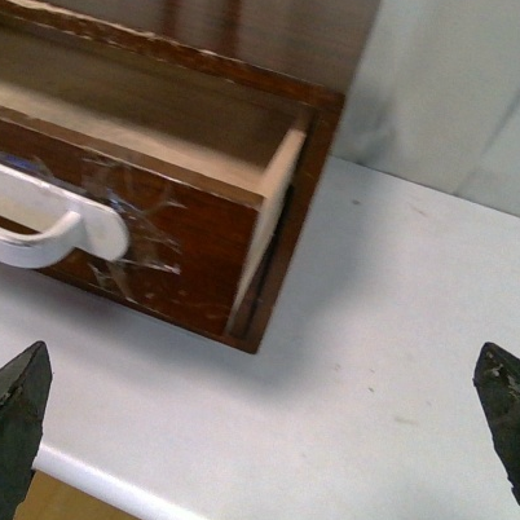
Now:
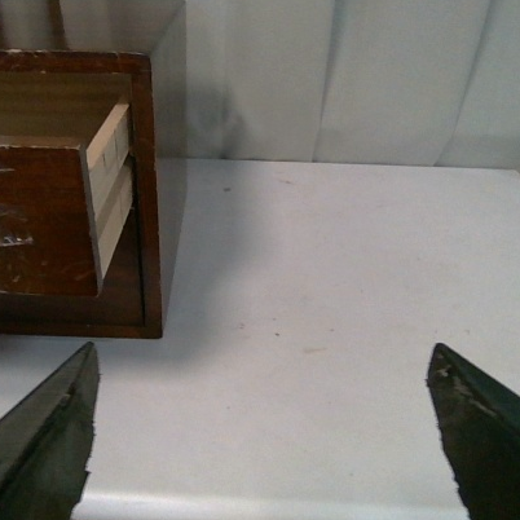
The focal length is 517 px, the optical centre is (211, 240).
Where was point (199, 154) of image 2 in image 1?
[338, 153]
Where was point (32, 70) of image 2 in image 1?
[219, 75]
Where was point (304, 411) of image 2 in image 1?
[379, 486]
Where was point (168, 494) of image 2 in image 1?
out of view
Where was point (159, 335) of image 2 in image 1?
[254, 351]
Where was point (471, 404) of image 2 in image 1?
on the gripper
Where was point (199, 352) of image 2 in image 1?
[289, 382]
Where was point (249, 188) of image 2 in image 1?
[379, 208]
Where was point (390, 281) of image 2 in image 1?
hidden
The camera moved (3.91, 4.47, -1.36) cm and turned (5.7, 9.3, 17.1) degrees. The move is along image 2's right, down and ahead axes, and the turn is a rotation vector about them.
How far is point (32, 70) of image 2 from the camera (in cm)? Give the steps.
Same point in image 1: (219, 75)
Lens distortion: small
Corrected for the turn = (219, 75) rotated by (-5.7, -9.3, -17.1) degrees = (95, 144)
Disparity in y = 144 − 70 = 74 px
Pixels from centre = 144 − 240 = -96 px
Depth = (focal length × move down − pixels from centre × move ahead) ÷ disparity = (517 × 4.47 − (-96) × (-1.36)) ÷ 74 = (2310.99 − 130.56) ÷ 74 = 2180.43 ÷ 74 = 29.5 cm
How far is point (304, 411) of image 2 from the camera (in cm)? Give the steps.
Same point in image 1: (379, 486)
Lens distortion: small
Corrected for the turn = (379, 486) rotated by (-5.7, -9.3, -17.1) degrees = (368, 488)
Disparity in y = 488 − 411 = 77 px
Pixels from centre = 488 − 240 = 248 px
Depth = (focal length × move down − pixels from centre × move ahead) ÷ disparity = (517 × 4.47 − 248 × (-1.36)) ÷ 77 = (2310.99 − (-337.28)) ÷ 77 = 2648.27 ÷ 77 = 34.4 cm
